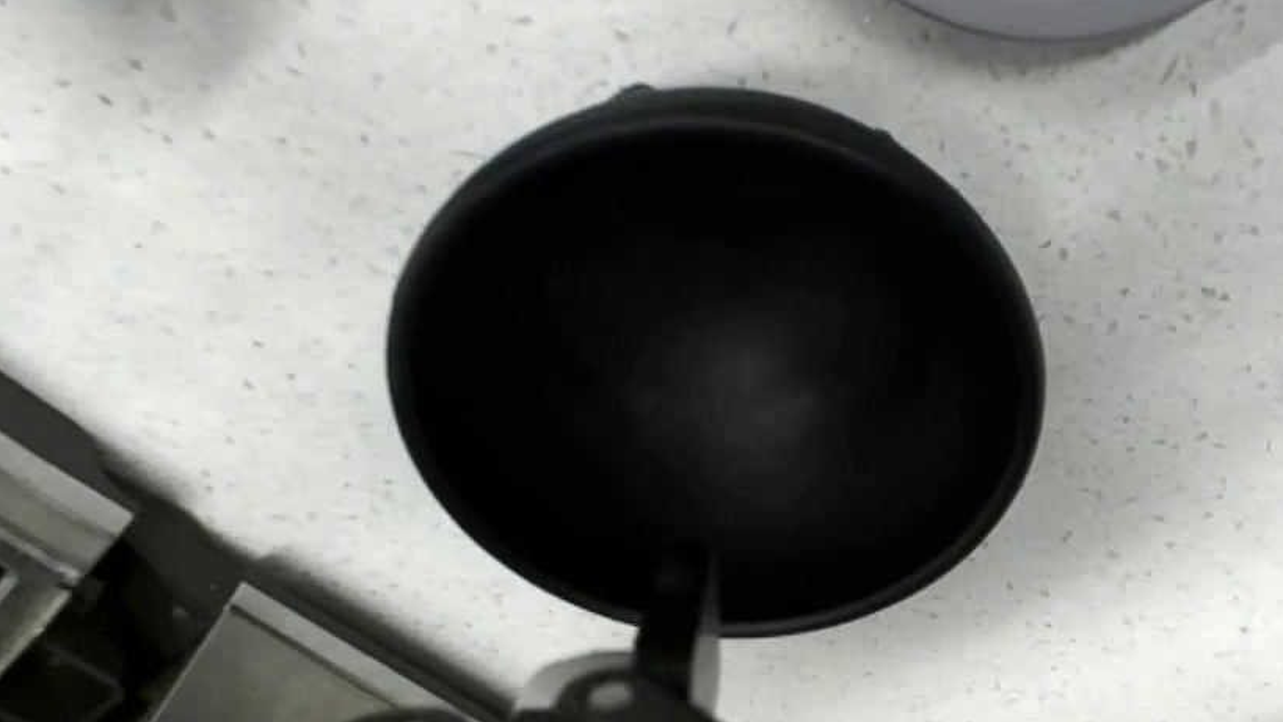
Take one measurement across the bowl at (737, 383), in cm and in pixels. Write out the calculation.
Real size ≈ 11.9 cm
Edges: (389, 315), (1042, 405)
Apparent size = √((1042 - 389)² + (405 - 315)²) = 659 px
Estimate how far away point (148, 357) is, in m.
0.283
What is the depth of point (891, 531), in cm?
24.8
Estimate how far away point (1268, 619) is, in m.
0.341
